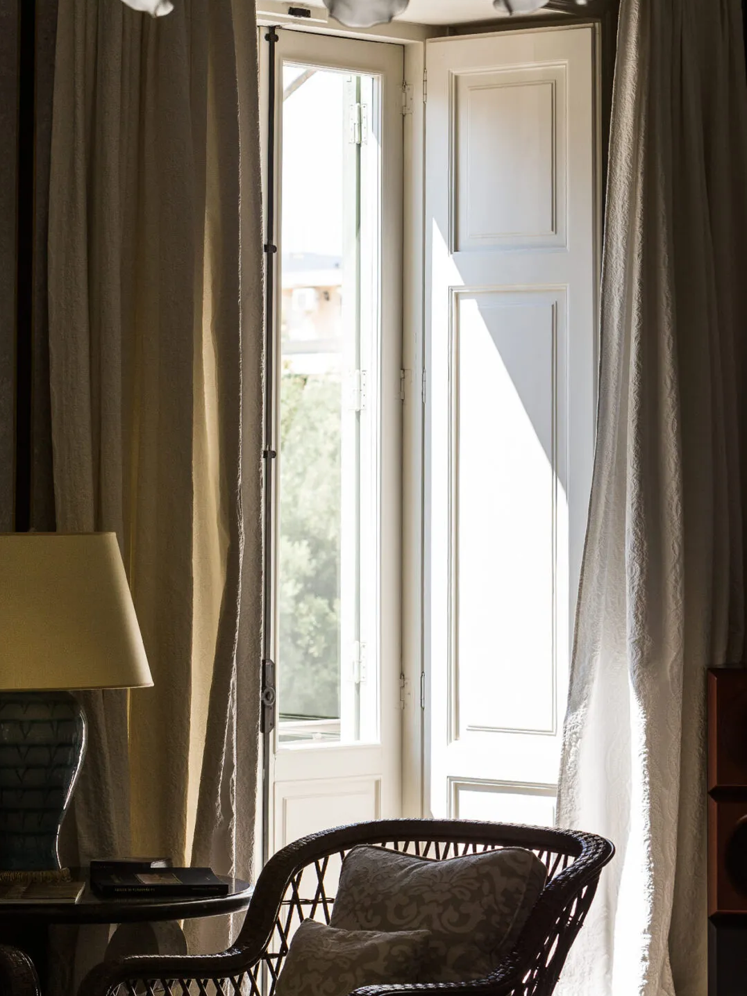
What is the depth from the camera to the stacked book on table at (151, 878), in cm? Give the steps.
Edges: (89, 878), (229, 879)
Physical span across the line of sight ≈ 27.6 cm
Span in pixels = √((229 − 89)² + (879 − 878)²) = 140 px
Focal length ≈ 2790 px
Distance = focal length × physical span ÷ span in pixels = 2790 × 27.6 ÷ 140 = 550.0 cm
